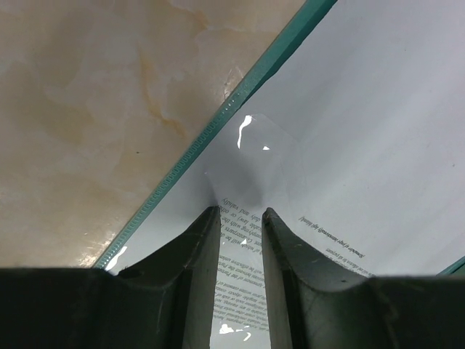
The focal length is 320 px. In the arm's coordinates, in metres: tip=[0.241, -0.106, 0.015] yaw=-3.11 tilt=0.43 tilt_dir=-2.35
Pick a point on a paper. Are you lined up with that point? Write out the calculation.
Paper: at (381, 142)
Going straight down, the gripper lands at: (233, 207)
Gap right in the image ≈ 0.078 m
Gap up in the image ≈ 0.026 m
Image right, in the arm's axes = (cos(yaw), sin(yaw)) = (cos(-3.11), sin(-3.11)) = (-1.000, -0.032)
Image up, in the arm's axes = (-sin(yaw), cos(yaw)) = (0.032, -1.000)
Move = gap right · image right + gap up · image up = 0.078 · (-1.000, -0.032) + 0.026 · (0.032, -1.000) = (-0.077, -0.028) m
New position = tip + move = (0.241, -0.106) + (-0.077, -0.028) = (0.164, -0.134) m
Distance to move = √((-0.077)² + (-0.028)²) = 0.082 m
Lined up (within 0.02 m)? 0.082 ≥ 0.02, so no
